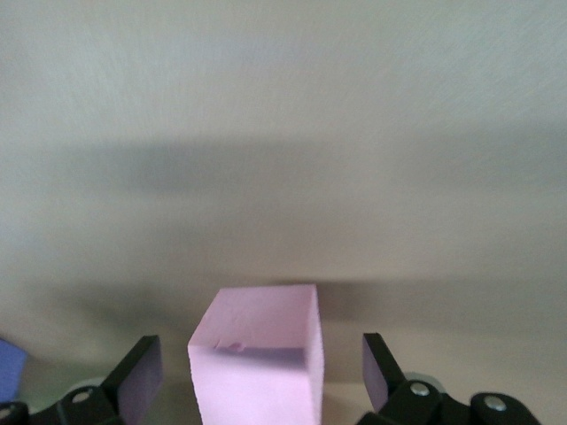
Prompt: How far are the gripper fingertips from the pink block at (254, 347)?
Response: 1.0 cm

